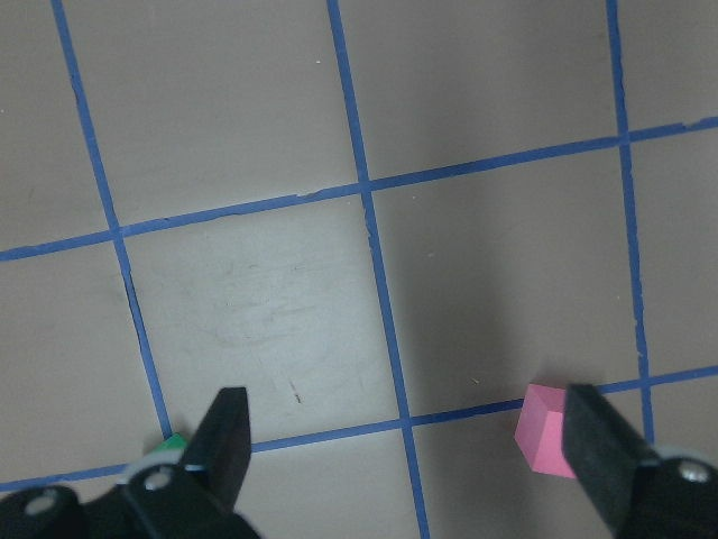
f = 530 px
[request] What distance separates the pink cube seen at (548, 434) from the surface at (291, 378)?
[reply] ~242 mm
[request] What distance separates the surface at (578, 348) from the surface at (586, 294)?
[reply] ~54 mm
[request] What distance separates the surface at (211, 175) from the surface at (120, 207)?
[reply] ~90 mm
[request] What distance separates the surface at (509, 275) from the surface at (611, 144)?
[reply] ~148 mm
